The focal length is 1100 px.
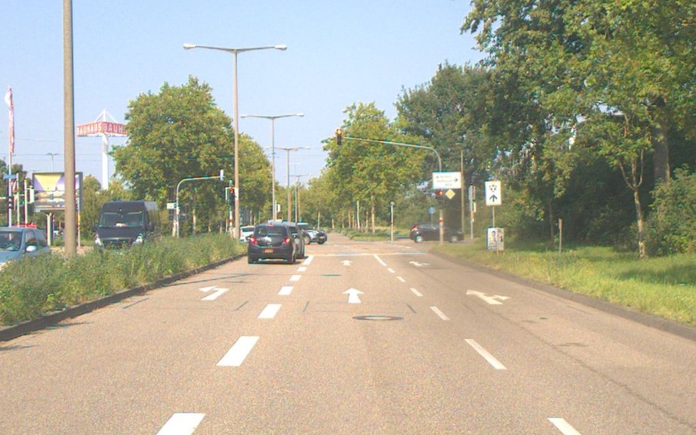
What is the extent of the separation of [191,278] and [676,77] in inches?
587

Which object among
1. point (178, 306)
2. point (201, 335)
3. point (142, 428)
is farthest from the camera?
point (178, 306)

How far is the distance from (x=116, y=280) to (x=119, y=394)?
40.5 feet

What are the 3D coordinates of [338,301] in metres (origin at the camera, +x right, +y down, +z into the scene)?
(-0.20, 1.57, 21.63)

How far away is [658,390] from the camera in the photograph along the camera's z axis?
33.4 feet

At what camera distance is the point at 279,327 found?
1603 cm

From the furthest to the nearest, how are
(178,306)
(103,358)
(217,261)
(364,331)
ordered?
(217,261) > (178,306) > (364,331) > (103,358)

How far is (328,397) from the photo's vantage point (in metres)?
9.76

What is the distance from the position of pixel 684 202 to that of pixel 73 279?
1033 inches

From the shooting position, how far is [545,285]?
86.1ft

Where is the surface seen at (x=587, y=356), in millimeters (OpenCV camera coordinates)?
(2818, 1558, 13030)

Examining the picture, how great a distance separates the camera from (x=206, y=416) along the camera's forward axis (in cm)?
870

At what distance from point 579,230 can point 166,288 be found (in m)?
30.1

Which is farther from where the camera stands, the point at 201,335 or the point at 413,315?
the point at 413,315

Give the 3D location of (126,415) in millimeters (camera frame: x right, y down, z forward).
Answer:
(-1728, 1472, 8587)

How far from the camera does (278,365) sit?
11.9m

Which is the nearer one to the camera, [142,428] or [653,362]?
[142,428]

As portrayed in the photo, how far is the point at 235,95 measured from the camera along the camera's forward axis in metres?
57.1

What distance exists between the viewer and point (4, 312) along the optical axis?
1427 cm

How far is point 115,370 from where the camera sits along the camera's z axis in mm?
11316

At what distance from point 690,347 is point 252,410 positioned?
721 centimetres

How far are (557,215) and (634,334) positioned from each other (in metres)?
38.8

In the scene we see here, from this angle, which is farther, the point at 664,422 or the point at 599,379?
the point at 599,379
